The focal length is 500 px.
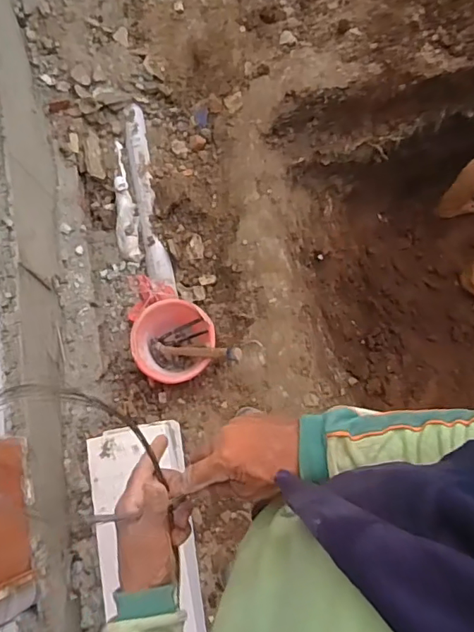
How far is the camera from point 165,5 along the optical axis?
1795 millimetres

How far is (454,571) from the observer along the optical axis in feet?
0.683

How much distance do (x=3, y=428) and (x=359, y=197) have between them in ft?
5.351

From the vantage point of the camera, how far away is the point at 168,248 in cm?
166.3

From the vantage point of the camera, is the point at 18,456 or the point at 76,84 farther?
the point at 76,84

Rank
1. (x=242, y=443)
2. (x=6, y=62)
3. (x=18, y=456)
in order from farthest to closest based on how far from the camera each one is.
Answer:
(x=6, y=62)
(x=18, y=456)
(x=242, y=443)

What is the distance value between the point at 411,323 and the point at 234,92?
1.159 meters

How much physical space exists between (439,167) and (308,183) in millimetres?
618

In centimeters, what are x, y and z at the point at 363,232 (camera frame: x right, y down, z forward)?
(54.2, -35.8, 214.3)

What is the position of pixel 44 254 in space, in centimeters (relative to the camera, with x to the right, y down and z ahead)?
(-55.6, -17.8, 144.9)

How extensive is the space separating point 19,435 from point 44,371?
0.243 meters

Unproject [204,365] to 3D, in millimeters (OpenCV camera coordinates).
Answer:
(-95, 146, 1488)

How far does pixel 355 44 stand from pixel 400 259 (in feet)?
2.817

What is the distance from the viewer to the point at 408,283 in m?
2.127

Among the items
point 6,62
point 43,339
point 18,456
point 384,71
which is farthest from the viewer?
point 384,71

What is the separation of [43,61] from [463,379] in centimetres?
205.4

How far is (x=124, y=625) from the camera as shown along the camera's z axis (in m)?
0.453

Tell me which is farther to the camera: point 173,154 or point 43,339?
point 173,154

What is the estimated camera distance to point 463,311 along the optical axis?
2.121 meters

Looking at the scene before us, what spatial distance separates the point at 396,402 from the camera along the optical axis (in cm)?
197.6

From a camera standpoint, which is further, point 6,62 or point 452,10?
point 452,10

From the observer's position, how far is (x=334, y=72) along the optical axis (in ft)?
5.741

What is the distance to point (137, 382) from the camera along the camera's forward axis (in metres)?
1.507
